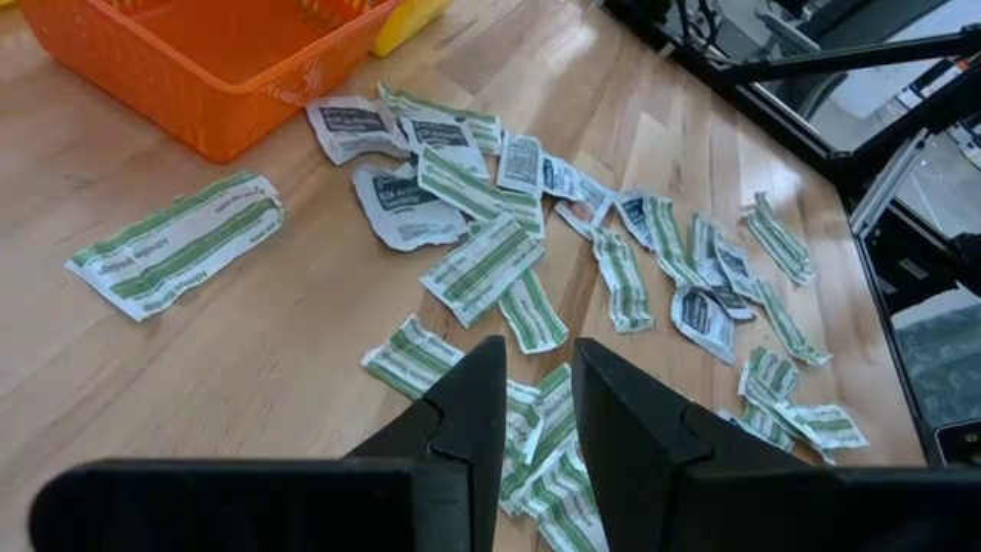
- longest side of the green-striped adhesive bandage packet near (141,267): 8.2 cm
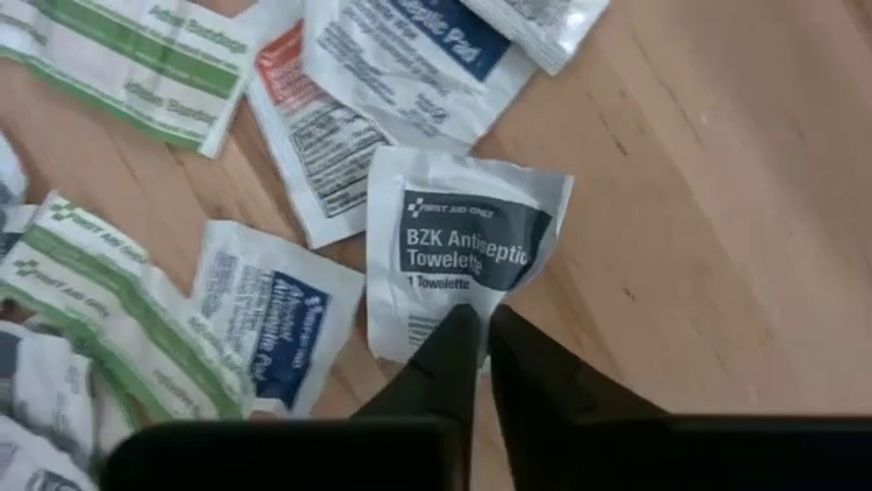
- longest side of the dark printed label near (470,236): 3.0 cm
